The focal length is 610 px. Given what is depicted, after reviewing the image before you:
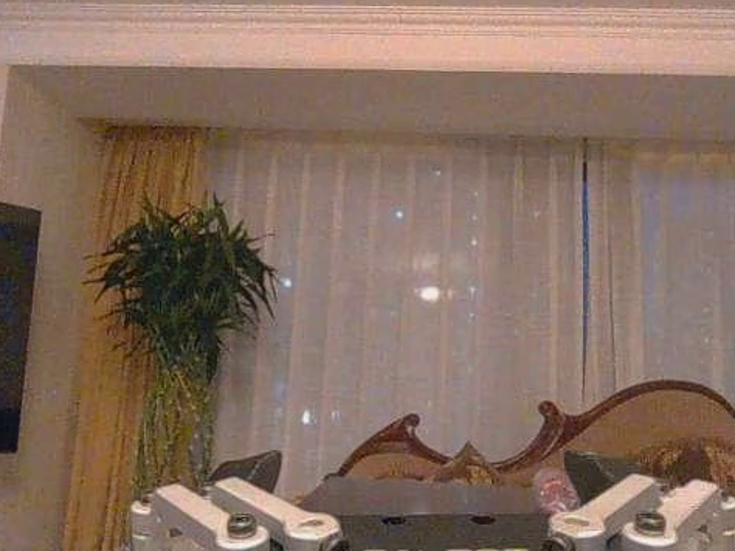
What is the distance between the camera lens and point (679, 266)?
317.8 cm

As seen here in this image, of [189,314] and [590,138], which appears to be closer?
[189,314]

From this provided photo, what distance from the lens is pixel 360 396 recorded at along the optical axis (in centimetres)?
318.4

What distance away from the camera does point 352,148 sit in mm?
3452

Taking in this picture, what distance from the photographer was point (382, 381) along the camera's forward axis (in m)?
3.188

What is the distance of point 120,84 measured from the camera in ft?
9.321

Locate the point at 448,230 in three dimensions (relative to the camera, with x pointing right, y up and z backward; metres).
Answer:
(0.441, 0.238, -3.305)

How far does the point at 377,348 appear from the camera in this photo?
126.89 inches

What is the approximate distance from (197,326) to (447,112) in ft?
4.946

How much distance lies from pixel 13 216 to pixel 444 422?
7.037ft

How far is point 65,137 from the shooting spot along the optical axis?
3.115 meters

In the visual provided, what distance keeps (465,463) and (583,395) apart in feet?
3.842

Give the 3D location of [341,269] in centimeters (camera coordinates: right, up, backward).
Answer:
(-13.5, 2.9, -332.3)

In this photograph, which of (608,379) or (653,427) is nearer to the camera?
(653,427)

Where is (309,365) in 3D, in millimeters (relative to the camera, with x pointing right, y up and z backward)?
(-306, -480, -3240)

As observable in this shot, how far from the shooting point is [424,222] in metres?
3.327

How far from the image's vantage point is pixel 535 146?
11.019ft

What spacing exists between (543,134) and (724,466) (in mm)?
1789

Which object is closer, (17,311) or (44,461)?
(17,311)

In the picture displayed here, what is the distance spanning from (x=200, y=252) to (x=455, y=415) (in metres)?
1.517

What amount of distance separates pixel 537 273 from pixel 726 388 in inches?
44.25
